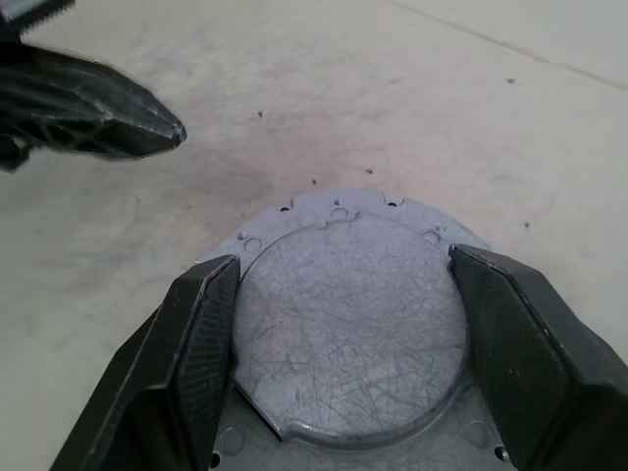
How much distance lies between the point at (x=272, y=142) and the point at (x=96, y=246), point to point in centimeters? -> 9.8
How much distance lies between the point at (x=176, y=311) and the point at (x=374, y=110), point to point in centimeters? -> 17.2
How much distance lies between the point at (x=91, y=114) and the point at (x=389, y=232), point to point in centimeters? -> 8.7
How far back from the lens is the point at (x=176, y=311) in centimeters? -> 7.0
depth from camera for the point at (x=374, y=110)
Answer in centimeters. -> 21.0
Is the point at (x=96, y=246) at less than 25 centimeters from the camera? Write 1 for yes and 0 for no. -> 1
